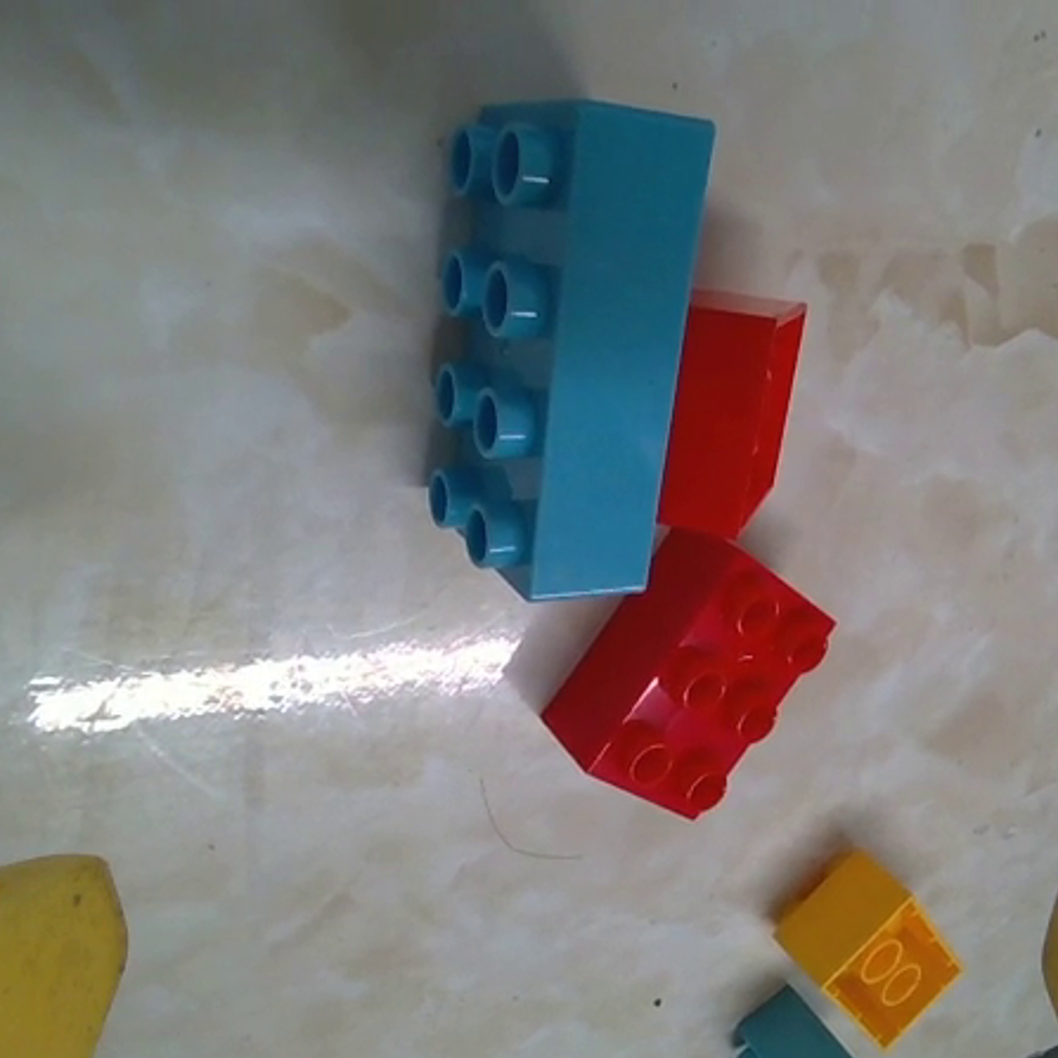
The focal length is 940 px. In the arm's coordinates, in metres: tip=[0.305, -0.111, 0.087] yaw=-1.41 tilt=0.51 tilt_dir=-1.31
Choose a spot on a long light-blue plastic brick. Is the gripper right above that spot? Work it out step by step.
Long light-blue plastic brick: pixel (583, 351)
Where the gripper would land: (367, 623)
Gap right in the picture ≈ 0.022 m
Gap up in the picture ≈ 0.048 m
Picture right, in the arm's axes = (cos(yaw), sin(yaw)) = (cos(-1.41), sin(-1.41)) = (0.160, -0.987)
Picture up, in the arm's axes = (-sin(yaw), cos(yaw)) = (0.987, 0.160)
Move = gap right × picture right + gap up × picture up = 0.022 × (0.160, -0.987) + 0.048 × (0.987, 0.160) = (0.051, -0.014) m
Target = tip + move = (0.305, -0.111) + (0.051, -0.014) = (0.356, -0.125) m
Length of the move = √(0.051² + (-0.014)²) = 0.053 m
Lined up (within 0.02 m)? 0.053 ≥ 0.02, so no
